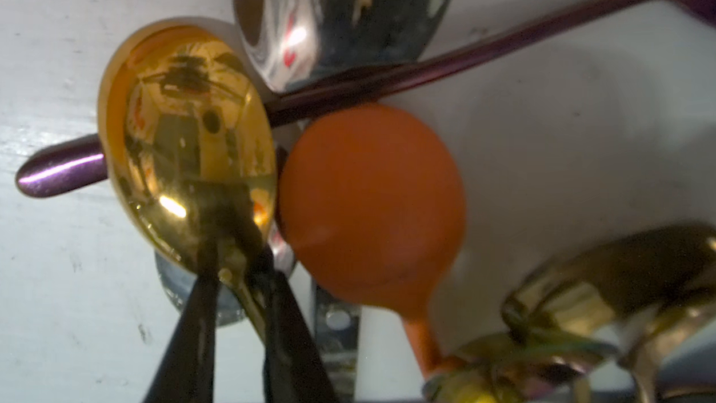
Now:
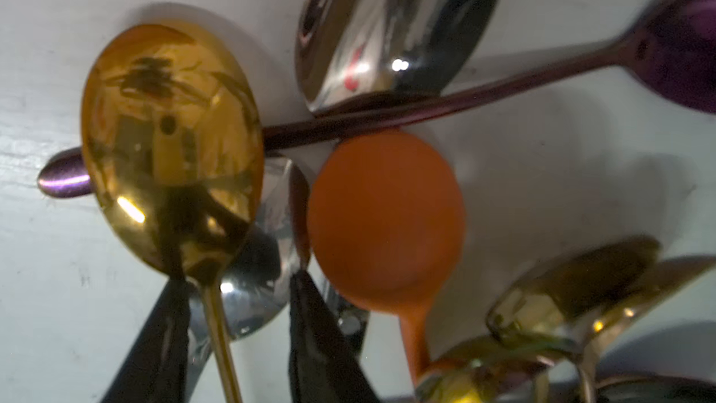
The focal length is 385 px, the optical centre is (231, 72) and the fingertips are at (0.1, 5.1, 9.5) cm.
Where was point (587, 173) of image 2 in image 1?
[634, 148]
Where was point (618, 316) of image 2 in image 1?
[678, 317]
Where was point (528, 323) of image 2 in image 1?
[558, 321]
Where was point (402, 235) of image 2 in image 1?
[389, 223]
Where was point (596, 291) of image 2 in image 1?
[649, 287]
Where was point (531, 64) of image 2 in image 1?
[543, 9]
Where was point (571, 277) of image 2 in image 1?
[618, 270]
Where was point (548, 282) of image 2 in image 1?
[586, 274]
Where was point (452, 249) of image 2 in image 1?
[452, 237]
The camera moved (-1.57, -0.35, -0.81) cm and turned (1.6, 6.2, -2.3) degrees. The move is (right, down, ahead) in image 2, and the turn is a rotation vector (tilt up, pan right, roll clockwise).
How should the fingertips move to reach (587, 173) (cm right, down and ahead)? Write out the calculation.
Match in image 1: (634, 148)
Lens distortion: small
Corrected for the turn = (634, 148) rotated by (-1.6, -6.2, 2.3) degrees = (554, 165)
Disparity in x = 554 - 587 = -33 px
Pixels from centre = 554 - 231 = 323 px
Depth = (focal length * move right - pixels from centre * move ahead) / disparity = (385 * (-1.57) - 323 * (-0.81)) / (-33) = (-604.45 - (-261.63)) / (-33) = -342.82 / (-33) = 10.4 cm
Right of the camera = (x - centre x) * depth / focal length = (587 - 231) * 10.4 / 385 = 9.6 cm
Down from the camera = (y - centre y) * depth / focal length = (173 - 72) * 10.4 / 385 = 2.7 cm
Offset = (right, down, depth) - fingertips = (9.6, 2.7, 10.4) - (0.1, 5.1, 9.5) = (9.5, -2.4, 0.9) cm
Would the fingertips close on that exact spot? no
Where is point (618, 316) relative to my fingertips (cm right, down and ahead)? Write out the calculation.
Match in image 1: (678, 317)
Lens distortion: small
Corrected for the turn = (678, 317) rotated by (-1.6, -6.2, 2.3) degrees = (588, 320)
Disparity in x = 588 - 618 = -30 px
Pixels from centre = 588 - 231 = 357 px
Depth = (focal length * move right - pixels from centre * move ahead) / disparity = (385 * (-1.57) - 357 * (-0.81)) / (-30) = (-604.45 - (-289.17)) / (-30) = -315.28 / (-30) = 10.5 cm
Right of the camera ~ 10.6 cm
Down from the camera ~ 6.2 cm
Offset = (right, down, depth) - fingertips = (10.6, 6.2, 10.5) - (0.1, 5.1, 9.5) = (10.5, 1.1, 1.0) cm
Would the fingertips close on that exact spot? no
